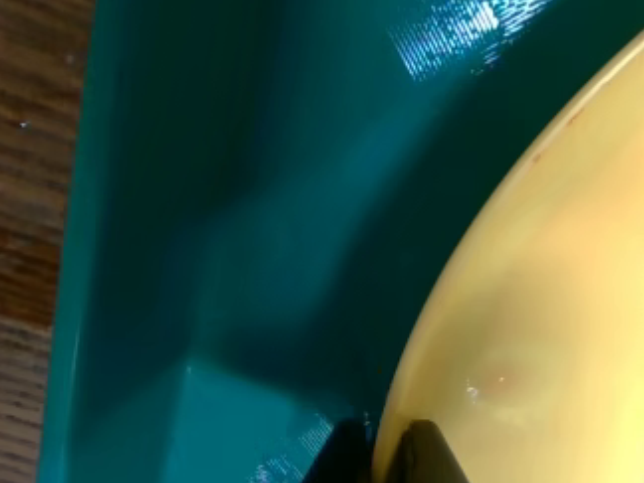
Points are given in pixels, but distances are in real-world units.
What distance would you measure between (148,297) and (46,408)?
0.028 meters

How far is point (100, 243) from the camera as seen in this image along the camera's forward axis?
95 mm

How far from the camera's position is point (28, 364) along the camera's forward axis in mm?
105

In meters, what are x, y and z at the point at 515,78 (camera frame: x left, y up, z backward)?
(-0.026, 0.022, -0.084)

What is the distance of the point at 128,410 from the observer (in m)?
0.106

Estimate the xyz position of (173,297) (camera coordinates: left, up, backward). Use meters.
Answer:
(0.021, -0.008, -0.098)

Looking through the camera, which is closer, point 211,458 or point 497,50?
point 497,50

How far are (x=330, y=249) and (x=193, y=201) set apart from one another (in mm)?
20

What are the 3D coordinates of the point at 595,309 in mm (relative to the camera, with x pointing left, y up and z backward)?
(-40, -10, -91)

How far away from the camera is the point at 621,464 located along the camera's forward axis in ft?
0.331

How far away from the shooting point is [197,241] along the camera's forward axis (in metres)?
0.094

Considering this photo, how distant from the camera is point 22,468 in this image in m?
0.113

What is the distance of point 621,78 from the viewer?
0.081m

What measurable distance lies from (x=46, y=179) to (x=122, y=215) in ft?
0.039

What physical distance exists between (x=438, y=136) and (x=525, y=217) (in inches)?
0.66

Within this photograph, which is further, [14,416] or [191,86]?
[14,416]

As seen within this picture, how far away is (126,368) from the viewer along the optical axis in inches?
4.06

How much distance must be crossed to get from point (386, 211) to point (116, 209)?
38 mm

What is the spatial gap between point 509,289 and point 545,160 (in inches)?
0.76

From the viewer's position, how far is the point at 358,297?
96 millimetres
